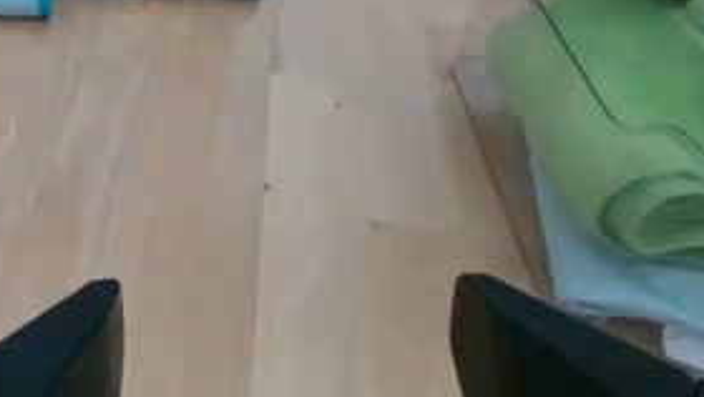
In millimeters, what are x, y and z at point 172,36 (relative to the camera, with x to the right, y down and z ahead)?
(-98, -88, 431)

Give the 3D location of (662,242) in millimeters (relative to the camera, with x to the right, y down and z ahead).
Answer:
(124, 18, 359)

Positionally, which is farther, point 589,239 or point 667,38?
point 667,38

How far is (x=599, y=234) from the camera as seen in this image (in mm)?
358

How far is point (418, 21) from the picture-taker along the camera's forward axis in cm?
53.0

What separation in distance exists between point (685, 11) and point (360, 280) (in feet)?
0.735

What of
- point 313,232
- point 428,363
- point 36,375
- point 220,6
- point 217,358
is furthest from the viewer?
point 220,6

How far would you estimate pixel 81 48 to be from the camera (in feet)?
1.303

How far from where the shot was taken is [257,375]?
29.1 cm

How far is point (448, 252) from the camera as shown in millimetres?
374

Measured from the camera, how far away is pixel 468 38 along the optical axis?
0.528 m

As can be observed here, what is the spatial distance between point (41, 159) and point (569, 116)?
23.6cm

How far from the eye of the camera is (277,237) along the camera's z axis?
345 millimetres

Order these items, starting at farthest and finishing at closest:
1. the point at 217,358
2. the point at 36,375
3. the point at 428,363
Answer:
the point at 428,363
the point at 217,358
the point at 36,375

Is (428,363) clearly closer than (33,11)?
Yes

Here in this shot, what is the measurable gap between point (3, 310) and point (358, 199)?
0.555 feet

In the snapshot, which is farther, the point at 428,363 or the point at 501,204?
the point at 501,204

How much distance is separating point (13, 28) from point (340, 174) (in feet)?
0.596

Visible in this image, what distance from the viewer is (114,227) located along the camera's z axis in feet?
1.041

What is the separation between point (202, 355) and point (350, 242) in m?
0.095

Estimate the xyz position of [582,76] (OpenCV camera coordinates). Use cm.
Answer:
(10.5, -5.8, 40.6)

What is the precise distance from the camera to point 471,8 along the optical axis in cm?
57.1

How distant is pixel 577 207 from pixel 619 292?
39mm
